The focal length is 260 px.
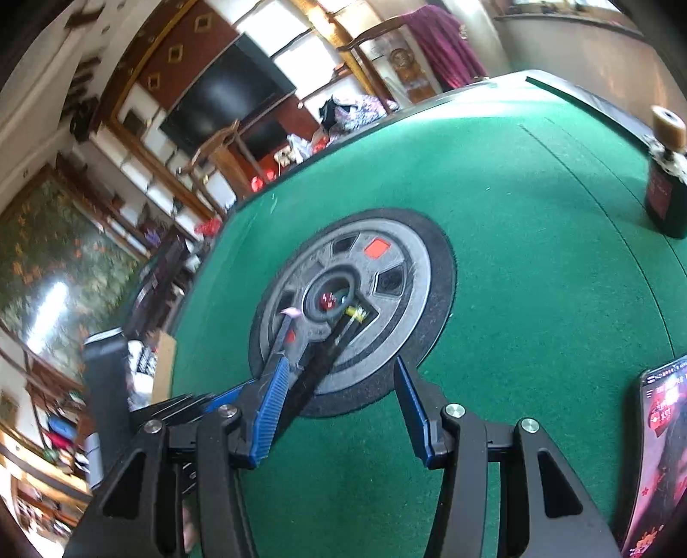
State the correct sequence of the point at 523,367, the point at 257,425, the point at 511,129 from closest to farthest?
1. the point at 257,425
2. the point at 523,367
3. the point at 511,129

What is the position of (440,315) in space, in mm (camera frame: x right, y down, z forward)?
(69, 17, 176)

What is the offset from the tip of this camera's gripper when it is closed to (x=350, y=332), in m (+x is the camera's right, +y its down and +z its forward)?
(0.006, -0.002, 0.084)

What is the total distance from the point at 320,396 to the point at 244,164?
2.642 meters

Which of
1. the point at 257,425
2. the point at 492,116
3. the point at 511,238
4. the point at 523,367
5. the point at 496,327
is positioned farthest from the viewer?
the point at 492,116

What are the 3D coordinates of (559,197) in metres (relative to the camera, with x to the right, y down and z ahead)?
(0.188, -0.081, 0.159)

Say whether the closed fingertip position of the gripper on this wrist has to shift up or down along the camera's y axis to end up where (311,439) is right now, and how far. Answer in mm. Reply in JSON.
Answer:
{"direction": "down", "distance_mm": 75}

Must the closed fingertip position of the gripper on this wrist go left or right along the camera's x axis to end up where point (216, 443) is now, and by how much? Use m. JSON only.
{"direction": "left", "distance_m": 0.035}

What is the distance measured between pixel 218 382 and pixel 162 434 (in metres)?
0.255

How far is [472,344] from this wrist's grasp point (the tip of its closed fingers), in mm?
85

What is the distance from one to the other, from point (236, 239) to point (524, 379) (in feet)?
1.871

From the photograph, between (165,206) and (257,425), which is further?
(165,206)

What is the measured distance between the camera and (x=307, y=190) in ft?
1.523

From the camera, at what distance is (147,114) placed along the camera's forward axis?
1.664 metres

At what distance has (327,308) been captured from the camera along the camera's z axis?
9.63 inches

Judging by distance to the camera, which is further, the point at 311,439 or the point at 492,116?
the point at 492,116

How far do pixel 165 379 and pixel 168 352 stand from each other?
0.054 m

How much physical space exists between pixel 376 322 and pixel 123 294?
11.236 ft

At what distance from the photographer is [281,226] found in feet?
1.410

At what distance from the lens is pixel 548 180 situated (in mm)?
174

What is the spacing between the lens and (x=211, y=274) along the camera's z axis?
1.672 ft

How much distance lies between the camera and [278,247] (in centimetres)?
38.9

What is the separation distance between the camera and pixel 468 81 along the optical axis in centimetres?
69.7

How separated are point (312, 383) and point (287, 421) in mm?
40

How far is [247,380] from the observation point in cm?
25.0

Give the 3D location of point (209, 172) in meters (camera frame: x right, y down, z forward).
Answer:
(-1.395, -1.249, 2.335)

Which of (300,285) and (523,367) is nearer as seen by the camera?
(523,367)
